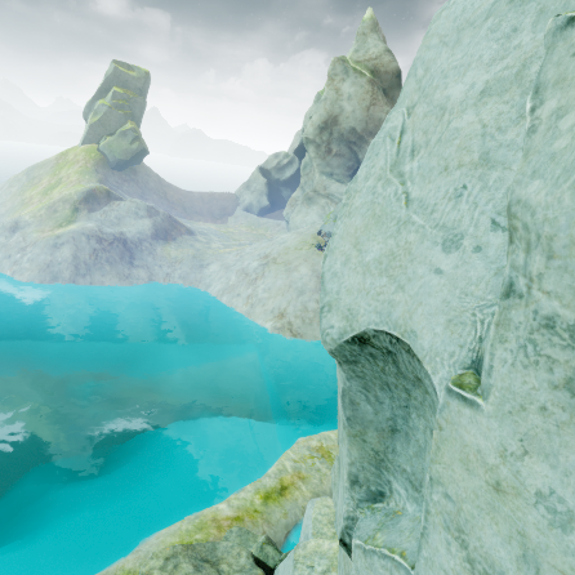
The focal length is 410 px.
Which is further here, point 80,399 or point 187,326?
point 187,326

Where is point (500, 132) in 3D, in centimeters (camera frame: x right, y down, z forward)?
(71, -53, 143)

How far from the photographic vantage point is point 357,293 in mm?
1834

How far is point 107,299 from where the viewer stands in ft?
128

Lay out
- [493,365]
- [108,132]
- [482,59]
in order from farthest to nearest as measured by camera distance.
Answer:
[108,132]
[482,59]
[493,365]

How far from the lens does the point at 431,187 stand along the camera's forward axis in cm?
167

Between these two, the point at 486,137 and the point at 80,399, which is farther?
the point at 80,399

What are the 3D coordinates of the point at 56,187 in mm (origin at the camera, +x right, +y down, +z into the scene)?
(-33484, -14472, 56190)

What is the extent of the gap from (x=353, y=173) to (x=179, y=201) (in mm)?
31095

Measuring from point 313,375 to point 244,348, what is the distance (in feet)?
21.1

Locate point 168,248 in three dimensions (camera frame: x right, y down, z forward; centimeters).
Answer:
(-1438, -477, 4792)

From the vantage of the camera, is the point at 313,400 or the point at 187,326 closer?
the point at 313,400

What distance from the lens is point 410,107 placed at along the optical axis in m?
2.06

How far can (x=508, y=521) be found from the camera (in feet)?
3.23

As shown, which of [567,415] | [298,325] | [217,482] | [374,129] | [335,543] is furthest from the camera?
[374,129]

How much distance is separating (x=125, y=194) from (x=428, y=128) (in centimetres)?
6532

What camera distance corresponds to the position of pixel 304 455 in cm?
2191

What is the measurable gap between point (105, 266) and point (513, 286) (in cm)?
4537

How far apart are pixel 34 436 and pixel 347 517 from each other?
34136 millimetres

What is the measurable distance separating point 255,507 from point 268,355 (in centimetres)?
1710

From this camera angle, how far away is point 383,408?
1876 millimetres

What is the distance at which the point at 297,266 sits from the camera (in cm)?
4102

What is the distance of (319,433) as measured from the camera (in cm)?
2415
